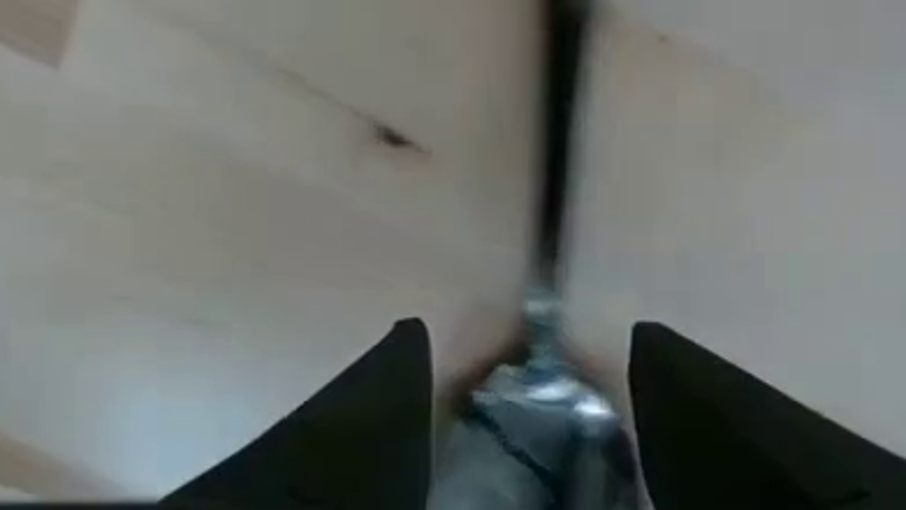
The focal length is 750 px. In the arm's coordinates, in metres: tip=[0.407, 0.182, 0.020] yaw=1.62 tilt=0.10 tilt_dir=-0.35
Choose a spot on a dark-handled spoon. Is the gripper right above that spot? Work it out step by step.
Dark-handled spoon: at (557, 156)
Going straight down, the gripper lands at: (531, 283)
Gap right in the picture ≈ 0.002 m
Gap up in the picture ≈ 0.023 m
Picture right, in the arm's axes = (cos(yaw), sin(yaw)) = (cos(1.62), sin(1.62)) = (-0.049, 0.999)
Picture up, in the arm's axes = (-sin(yaw), cos(yaw)) = (-0.999, -0.049)
Move = gap right * picture right + gap up * picture up = 0.002 * (-0.049, 0.999) + 0.023 * (-0.999, -0.049) = (-0.023, 0.001) m
Target = tip + move = (0.407, 0.182) + (-0.023, 0.001) = (0.384, 0.183) m
Distance to move = sqrt((-0.023)^2 + 0.001^2) = 0.023 m
Lined up (within 0.02 m)? 0.023 >= 0.02, so no
